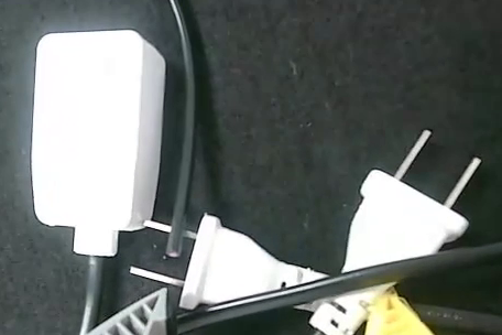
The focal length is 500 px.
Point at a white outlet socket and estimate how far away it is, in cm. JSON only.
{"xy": [94, 130], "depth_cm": 12.6}
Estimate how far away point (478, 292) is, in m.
0.120
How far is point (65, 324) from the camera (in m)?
0.146
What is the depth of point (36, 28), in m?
0.153
